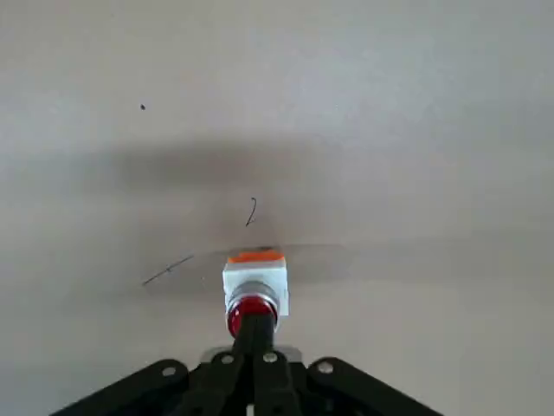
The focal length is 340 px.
Query: Point (260,313) and point (131,291): which is further from the camera? Format: JSON
Result: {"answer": "point (131,291)"}
Query: Tell me the distance from the viewpoint to point (232,256). Answer in centimetres. Format: JSON
Result: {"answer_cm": 24.0}
Query: How far into the scene is point (482,185), counting from the camera in centimetres? Format: JSON
Result: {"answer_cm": 23.0}
Query: Going by depth from the camera, is point (273,54) the nearer one relative to point (128,265)? Format: JSON
Result: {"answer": true}
Query: Estimate the distance that separates point (232,256) and point (381,299). Answer in centimetres. Format: JSON
Result: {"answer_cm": 11.5}
Query: Let me know the depth of point (381,299). Answer in centimetres. Format: JSON
Result: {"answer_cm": 25.0}
